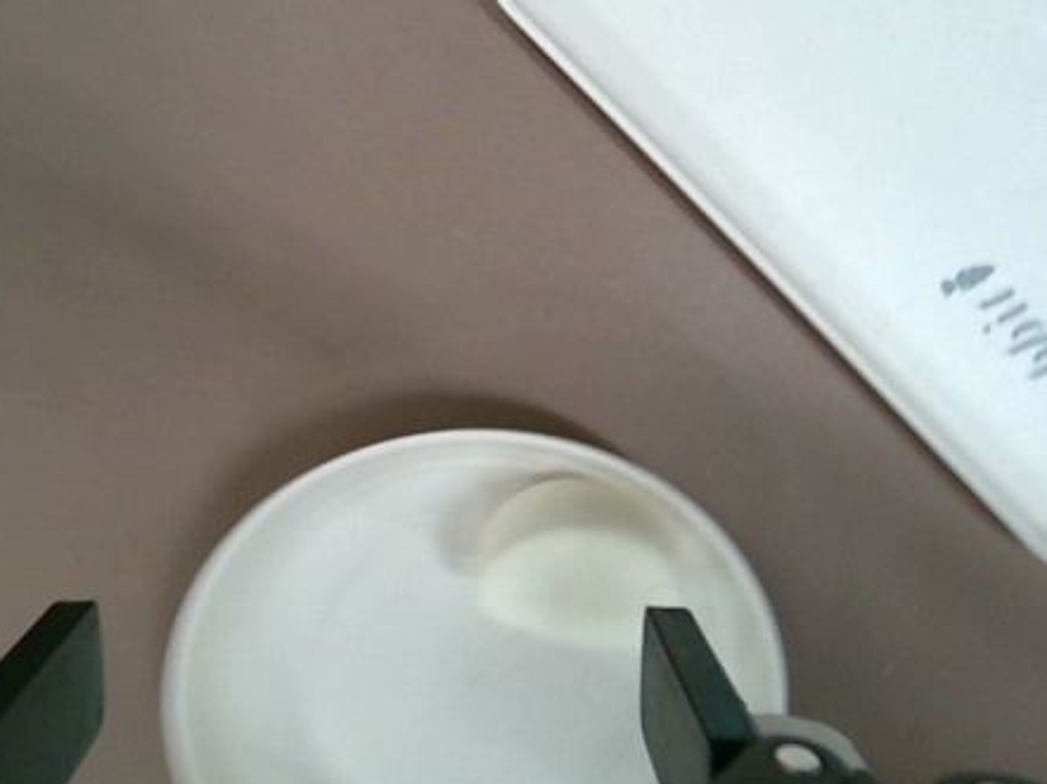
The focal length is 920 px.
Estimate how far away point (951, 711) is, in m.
0.312
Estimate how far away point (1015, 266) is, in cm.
27.9
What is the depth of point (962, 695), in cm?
31.1
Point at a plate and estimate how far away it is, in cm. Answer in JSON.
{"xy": [382, 699], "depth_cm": 31.0}
